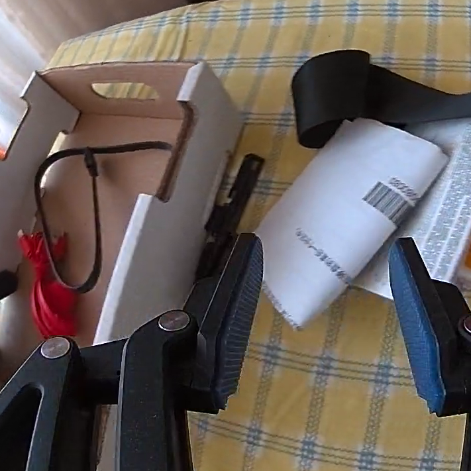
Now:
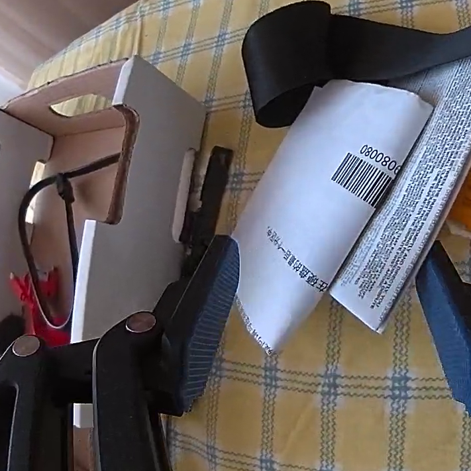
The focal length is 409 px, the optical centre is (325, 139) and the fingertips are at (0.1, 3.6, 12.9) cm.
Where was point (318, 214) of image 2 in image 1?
[351, 225]
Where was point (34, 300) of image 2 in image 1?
[45, 259]
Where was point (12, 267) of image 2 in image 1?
[22, 226]
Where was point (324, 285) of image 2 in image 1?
[346, 279]
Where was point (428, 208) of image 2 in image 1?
[440, 233]
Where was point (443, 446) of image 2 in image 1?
[413, 427]
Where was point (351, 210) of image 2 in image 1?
[378, 226]
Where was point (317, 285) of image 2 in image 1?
[341, 278]
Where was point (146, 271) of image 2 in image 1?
[177, 249]
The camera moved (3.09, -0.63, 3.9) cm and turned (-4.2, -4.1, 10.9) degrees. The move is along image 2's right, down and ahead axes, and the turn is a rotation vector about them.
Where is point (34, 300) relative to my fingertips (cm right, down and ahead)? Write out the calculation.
Same point in image 1: (45, 259)
Lens distortion: too large to triangulate
Estimated depth ≈ 20.1 cm
Right of the camera ≈ -19.0 cm
Down from the camera ≈ 10.5 cm
Offset = (right, down, depth) - fingertips = (-19.0, 10.5, 20.1) - (0.1, 3.6, 12.9) = (-19.1, 6.9, 7.2) cm
Is that point where the fingertips would close? no
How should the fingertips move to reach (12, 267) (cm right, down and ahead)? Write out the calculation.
Same point in image 1: (22, 226)
Lens distortion: too large to triangulate
Estimated depth ≈ 23.3 cm
Right of the camera ≈ -23.9 cm
Down from the camera ≈ 9.8 cm
Offset = (right, down, depth) - fingertips = (-23.9, 9.8, 23.3) - (0.1, 3.6, 12.9) = (-24.0, 6.2, 10.4) cm
Is that point where the fingertips would close? no
